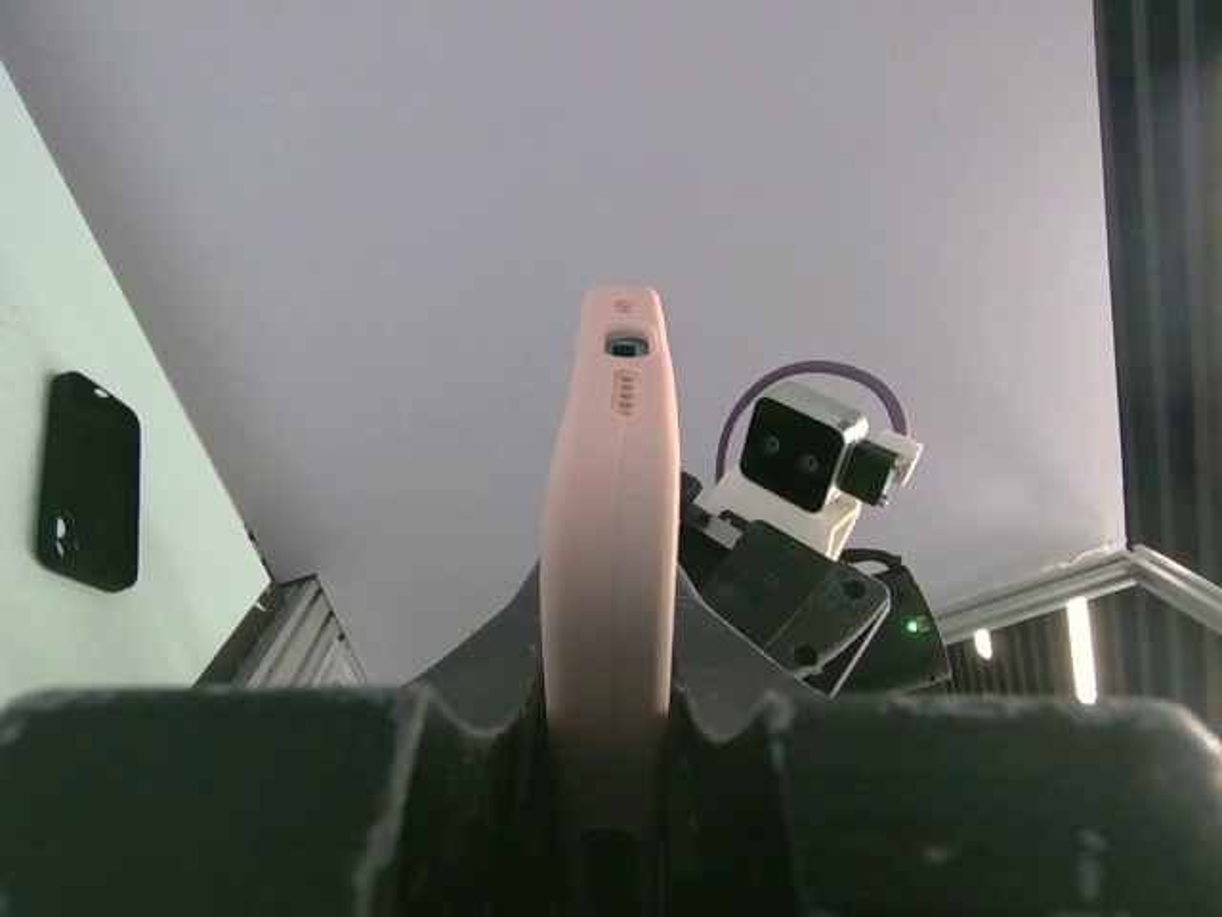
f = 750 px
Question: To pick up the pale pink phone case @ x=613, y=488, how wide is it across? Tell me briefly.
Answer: roughly 0.013 meters

